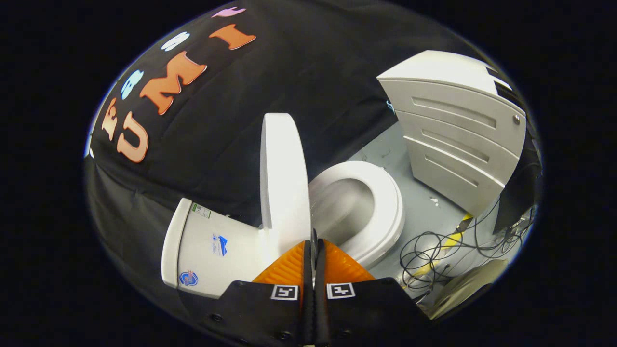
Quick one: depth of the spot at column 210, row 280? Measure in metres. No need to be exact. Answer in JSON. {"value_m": 0.25}
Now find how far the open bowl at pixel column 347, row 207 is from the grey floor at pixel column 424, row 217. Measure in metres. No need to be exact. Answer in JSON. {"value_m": 0.38}
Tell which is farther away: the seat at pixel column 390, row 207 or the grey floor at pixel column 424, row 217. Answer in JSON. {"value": "grey floor"}
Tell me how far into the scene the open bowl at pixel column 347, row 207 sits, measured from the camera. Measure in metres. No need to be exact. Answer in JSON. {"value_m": 0.53}
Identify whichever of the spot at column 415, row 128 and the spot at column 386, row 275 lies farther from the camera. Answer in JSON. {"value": "spot at column 386, row 275"}
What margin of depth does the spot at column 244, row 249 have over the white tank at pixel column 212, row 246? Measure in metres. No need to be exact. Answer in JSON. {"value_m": 0.07}
